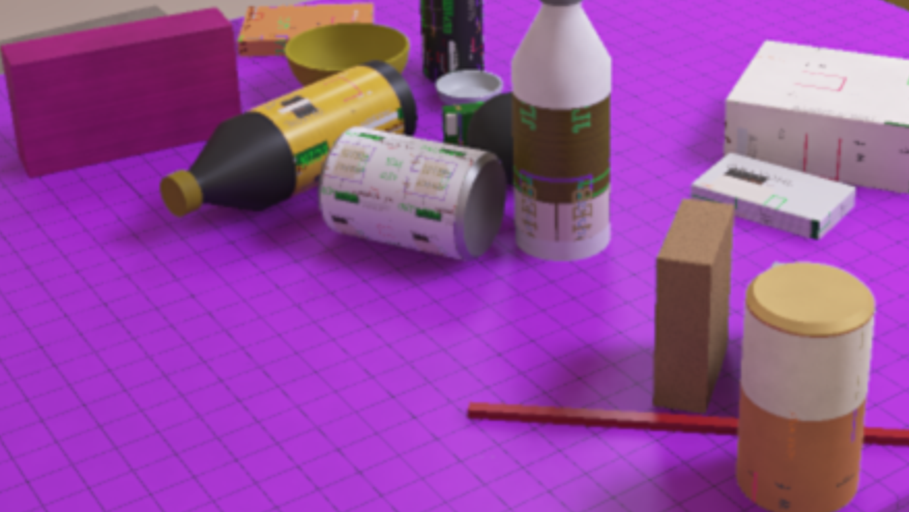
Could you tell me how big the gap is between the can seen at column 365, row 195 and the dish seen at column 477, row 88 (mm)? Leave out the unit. 158
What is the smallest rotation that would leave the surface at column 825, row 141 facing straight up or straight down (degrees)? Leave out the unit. 90
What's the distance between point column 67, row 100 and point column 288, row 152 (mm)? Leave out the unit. 189
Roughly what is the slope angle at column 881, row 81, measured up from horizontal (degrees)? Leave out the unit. 0
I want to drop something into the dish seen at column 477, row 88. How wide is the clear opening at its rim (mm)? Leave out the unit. 52
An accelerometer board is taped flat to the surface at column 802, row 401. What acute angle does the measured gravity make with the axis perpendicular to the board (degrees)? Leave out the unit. 90
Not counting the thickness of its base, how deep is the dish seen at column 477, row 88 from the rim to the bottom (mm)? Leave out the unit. 13
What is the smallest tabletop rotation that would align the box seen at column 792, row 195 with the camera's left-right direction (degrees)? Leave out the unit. 37
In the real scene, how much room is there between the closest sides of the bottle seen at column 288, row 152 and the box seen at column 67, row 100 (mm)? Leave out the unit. 66
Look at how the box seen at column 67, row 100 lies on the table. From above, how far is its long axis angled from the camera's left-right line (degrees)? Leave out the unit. 24
